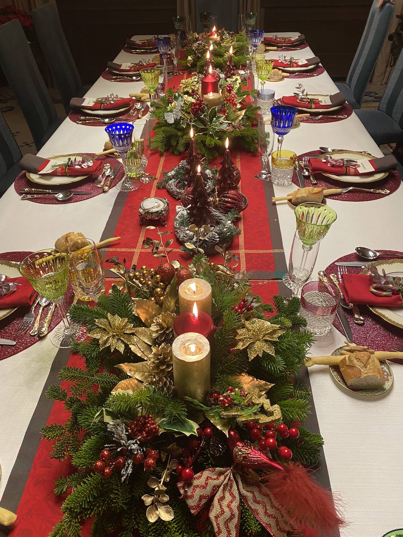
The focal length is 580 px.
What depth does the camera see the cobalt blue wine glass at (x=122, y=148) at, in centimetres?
About 180.9 centimetres.
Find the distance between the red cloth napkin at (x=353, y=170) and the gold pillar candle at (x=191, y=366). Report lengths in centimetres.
roughly 103.5 centimetres
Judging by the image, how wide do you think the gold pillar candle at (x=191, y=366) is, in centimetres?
My estimate is 6.4 centimetres.
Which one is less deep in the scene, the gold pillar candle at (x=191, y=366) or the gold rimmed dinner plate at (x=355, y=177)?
The gold pillar candle is nearer the lens.
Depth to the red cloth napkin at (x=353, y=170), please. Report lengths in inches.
Around 70.6 inches.
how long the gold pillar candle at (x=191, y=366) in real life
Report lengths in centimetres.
I'd say 11.7 centimetres.
